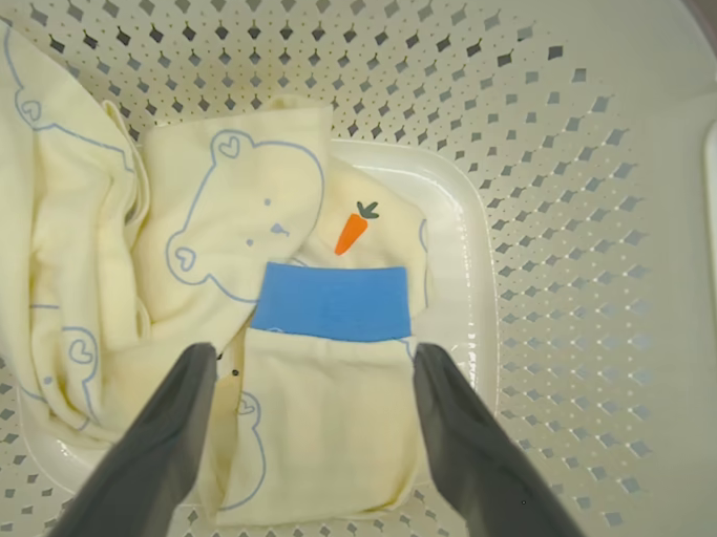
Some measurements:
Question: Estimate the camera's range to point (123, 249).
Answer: Around 200mm

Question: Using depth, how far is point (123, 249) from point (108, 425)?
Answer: Around 76mm

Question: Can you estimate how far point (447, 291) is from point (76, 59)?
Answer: Around 205mm

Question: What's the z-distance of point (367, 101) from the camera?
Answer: Around 238mm

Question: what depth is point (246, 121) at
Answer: Around 226mm

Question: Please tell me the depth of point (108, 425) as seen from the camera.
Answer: Around 209mm

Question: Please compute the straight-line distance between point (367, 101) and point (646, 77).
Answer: Around 110mm

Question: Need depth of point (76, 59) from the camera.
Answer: Around 186mm

